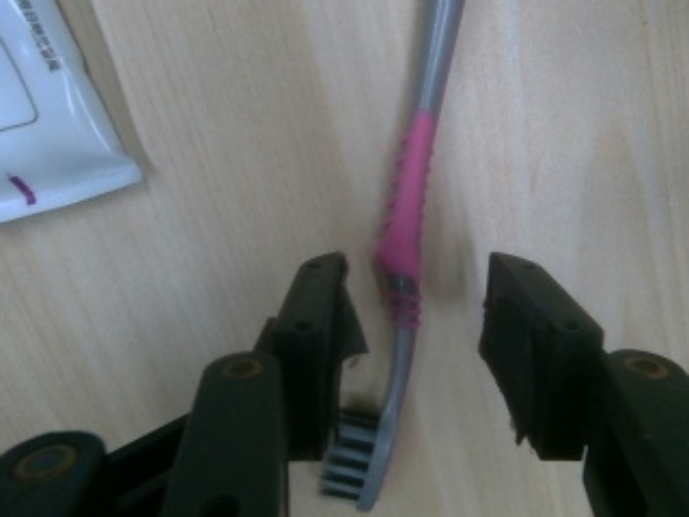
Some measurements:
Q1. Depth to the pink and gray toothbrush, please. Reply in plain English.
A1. The pink and gray toothbrush has a depth from the camera of 13.0 centimeters.

